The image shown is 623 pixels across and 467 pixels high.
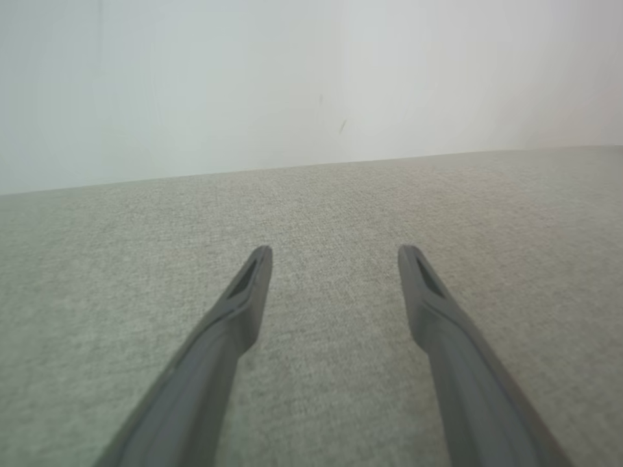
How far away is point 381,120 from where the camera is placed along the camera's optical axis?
48.7 cm

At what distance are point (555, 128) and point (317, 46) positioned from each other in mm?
513

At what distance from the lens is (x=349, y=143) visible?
1.608 feet

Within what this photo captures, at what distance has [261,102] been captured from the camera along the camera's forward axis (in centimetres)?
42.6

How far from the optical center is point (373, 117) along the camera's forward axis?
18.90 inches

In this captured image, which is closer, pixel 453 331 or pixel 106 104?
pixel 453 331

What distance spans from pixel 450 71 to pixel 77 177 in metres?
0.545

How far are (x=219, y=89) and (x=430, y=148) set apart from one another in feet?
1.141

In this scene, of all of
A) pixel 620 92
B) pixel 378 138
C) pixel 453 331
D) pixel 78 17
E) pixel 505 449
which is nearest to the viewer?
pixel 505 449

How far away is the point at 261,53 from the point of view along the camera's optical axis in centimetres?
39.9

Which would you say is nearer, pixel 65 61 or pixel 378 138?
pixel 65 61

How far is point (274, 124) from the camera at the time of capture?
0.445 meters

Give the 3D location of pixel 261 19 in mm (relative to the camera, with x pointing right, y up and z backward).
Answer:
(-58, 254, -381)

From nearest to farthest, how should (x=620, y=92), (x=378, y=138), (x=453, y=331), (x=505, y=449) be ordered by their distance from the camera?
1. (x=505, y=449)
2. (x=453, y=331)
3. (x=378, y=138)
4. (x=620, y=92)

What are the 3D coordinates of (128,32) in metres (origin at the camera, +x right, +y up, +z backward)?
(-0.198, 0.219, -0.353)

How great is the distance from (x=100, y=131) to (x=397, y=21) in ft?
1.330

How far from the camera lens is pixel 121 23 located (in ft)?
1.136

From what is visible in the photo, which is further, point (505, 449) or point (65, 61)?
point (65, 61)

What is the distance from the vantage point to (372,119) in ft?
1.579

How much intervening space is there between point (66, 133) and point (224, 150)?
0.590ft

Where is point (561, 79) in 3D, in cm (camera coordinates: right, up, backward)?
(46.1, 28.6, -54.1)

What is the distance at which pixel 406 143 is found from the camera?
51.7cm

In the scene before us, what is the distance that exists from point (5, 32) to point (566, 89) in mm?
826
